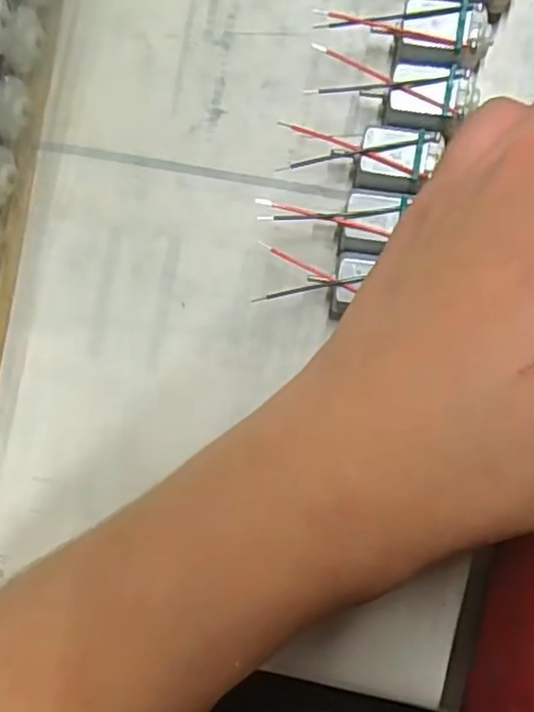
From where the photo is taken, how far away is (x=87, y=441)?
0.226 metres

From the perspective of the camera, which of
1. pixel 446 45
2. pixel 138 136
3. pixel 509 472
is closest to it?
pixel 509 472

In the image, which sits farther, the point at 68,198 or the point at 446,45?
the point at 68,198

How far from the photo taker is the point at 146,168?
224 millimetres

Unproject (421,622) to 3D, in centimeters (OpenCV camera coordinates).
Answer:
(5.1, 8.8, 21.8)

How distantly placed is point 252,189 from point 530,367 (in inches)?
4.87

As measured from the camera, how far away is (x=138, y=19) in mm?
225

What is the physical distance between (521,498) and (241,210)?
0.133 meters

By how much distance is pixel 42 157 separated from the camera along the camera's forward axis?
0.228 meters

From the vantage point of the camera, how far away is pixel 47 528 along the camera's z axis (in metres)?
0.225

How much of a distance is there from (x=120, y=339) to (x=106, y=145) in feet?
0.213

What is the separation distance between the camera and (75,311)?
0.227 meters

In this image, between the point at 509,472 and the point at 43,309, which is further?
the point at 43,309

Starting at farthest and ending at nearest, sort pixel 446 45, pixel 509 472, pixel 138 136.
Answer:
1. pixel 138 136
2. pixel 446 45
3. pixel 509 472

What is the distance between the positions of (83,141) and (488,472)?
0.562ft

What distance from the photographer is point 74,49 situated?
0.748 ft

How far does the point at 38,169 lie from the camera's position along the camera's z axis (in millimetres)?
228

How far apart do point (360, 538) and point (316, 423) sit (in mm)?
27

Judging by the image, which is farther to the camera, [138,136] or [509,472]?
[138,136]

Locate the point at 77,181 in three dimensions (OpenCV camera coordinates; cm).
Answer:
(-6.4, -5.9, 22.6)

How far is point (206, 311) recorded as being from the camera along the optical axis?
22.4 centimetres

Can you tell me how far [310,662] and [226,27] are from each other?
0.695ft

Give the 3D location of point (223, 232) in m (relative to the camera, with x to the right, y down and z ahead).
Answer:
(-0.015, -0.041, 0.223)
